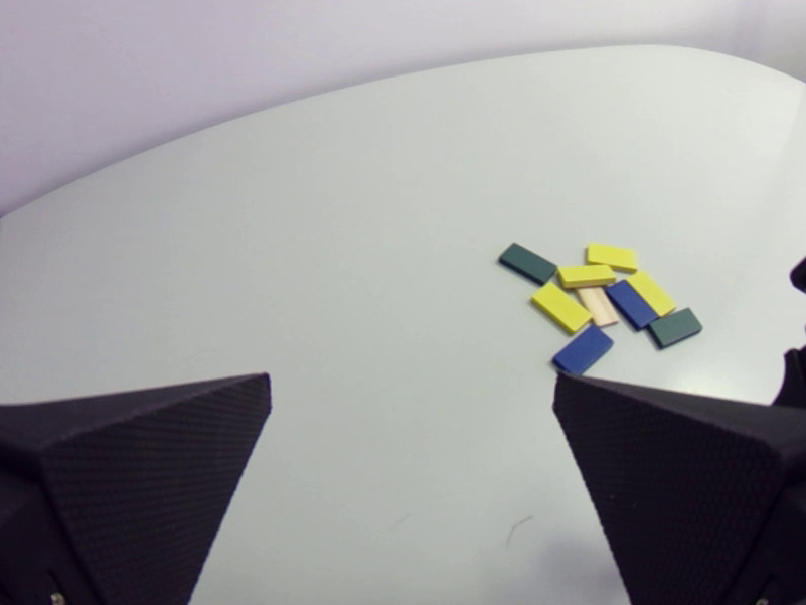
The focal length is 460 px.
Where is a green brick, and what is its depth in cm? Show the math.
Position in the image: (520, 258)
Edge pixels: (505, 251), (551, 277)
Size in the image = sqrt((551 - 505)^2 + (277 - 251)^2) = 53 px
Actual size: about 4.1 cm
Depth = focal length * actual size / size in the image = 460 * 4.1 / 53 = 35.6 cm
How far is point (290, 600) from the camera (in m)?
0.194
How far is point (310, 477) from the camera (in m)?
0.246
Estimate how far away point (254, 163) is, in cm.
47.8
